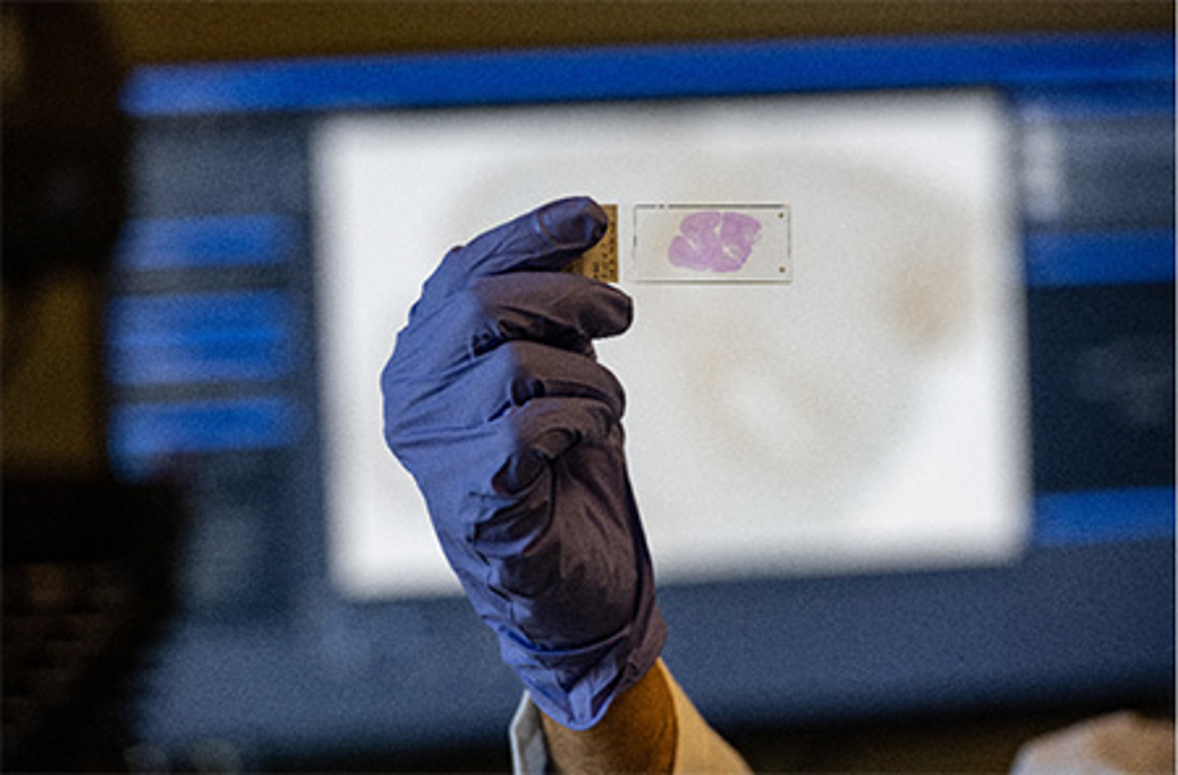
Input: What's the end-to-end length of the stained tissue sample at pixel (713, 242)?
Output: 3.1 centimeters
Input: Not the pixel distance, the real one: how far is the stained tissue sample at pixel (713, 242) from the purple latex glove at pixel (530, 456)?
Output: 9.5 centimeters
